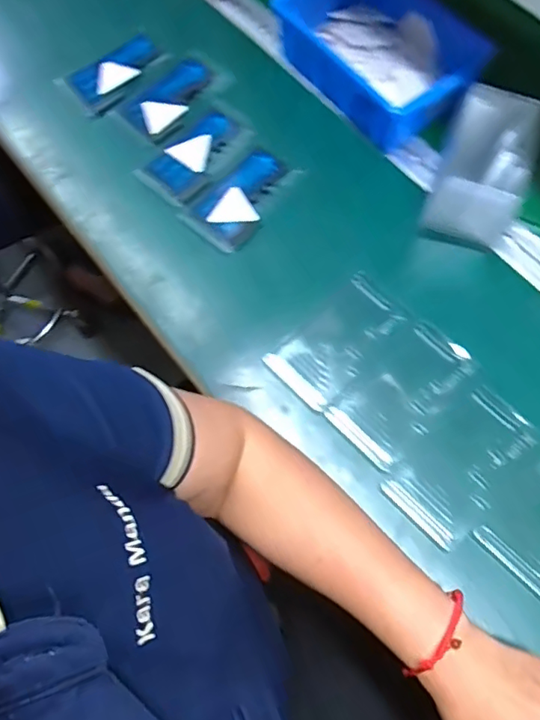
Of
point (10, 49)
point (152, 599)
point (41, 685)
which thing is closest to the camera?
point (41, 685)

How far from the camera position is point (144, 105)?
0.579 metres

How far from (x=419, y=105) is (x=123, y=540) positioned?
0.449 m

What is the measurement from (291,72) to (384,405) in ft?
1.191

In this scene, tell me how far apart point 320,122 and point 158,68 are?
20.5 cm

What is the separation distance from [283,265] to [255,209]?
0.065m

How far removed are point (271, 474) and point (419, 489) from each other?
0.443ft

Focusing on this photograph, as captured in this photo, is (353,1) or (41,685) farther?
(353,1)

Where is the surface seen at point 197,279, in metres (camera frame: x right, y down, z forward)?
(-0.071, -0.079, 0.528)

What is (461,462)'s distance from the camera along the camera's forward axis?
0.448 metres

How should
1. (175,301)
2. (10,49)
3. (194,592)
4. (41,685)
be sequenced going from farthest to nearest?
(10,49) > (175,301) > (194,592) > (41,685)

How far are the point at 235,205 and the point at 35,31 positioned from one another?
1.965ft

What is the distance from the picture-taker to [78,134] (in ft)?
1.975

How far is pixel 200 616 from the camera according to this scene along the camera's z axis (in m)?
0.270

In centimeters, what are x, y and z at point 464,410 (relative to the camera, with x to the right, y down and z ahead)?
(16.5, 4.3, 46.0)

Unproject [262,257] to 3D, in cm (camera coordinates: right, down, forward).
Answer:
(-0.7, -10.1, 53.1)

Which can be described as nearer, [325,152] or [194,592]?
[194,592]

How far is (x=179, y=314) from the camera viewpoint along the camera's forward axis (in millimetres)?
521

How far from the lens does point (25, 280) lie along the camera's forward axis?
1.225 m

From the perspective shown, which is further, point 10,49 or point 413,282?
point 10,49

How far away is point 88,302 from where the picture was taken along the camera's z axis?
1.249 m

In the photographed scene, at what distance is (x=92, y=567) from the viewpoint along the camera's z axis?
0.731ft

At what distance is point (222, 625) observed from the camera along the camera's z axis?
0.288m
